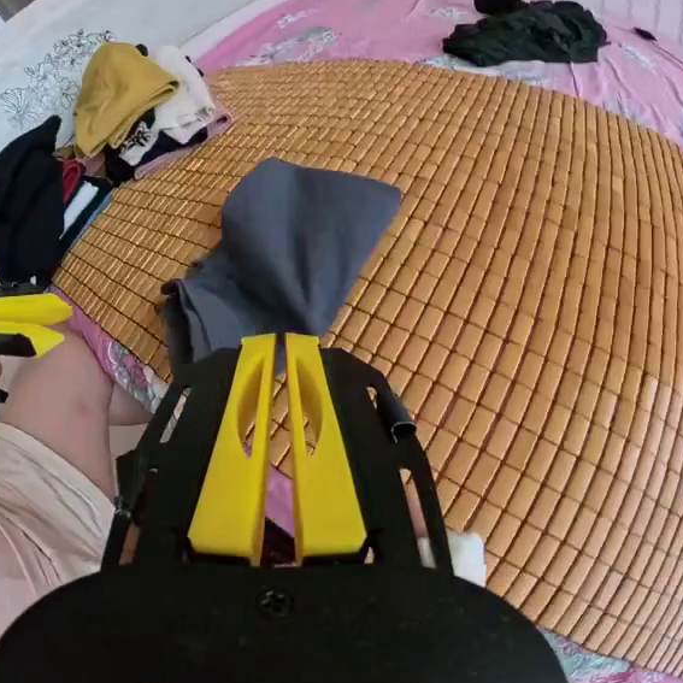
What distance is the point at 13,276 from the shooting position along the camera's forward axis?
43.0 centimetres

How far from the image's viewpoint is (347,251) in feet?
1.140

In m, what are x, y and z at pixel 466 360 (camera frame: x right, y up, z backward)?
(0.114, -0.017, -0.298)

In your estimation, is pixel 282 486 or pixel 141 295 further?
pixel 141 295

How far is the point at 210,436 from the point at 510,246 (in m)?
0.368

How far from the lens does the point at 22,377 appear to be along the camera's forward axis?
311 mm

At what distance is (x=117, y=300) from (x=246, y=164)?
0.296 metres

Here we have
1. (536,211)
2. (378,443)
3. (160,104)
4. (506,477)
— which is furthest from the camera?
(160,104)

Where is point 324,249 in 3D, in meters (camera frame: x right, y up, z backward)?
(-0.016, 0.095, -0.343)

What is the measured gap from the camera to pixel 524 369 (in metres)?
0.286

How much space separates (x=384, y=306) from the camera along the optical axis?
1.095 ft

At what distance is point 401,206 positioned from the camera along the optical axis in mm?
387

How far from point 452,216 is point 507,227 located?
0.065 metres

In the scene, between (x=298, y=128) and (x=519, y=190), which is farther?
(x=298, y=128)

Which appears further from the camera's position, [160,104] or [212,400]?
[160,104]

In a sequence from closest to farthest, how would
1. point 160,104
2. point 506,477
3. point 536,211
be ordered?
point 506,477 < point 536,211 < point 160,104

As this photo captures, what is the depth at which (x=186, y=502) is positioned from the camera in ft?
0.195

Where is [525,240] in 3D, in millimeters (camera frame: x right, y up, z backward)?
(209, 109, -343)

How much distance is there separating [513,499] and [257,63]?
103.6cm

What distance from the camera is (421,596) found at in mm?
47

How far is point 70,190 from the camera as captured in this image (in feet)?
1.516

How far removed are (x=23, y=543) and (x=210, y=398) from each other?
324 mm

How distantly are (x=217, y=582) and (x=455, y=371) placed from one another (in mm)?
280
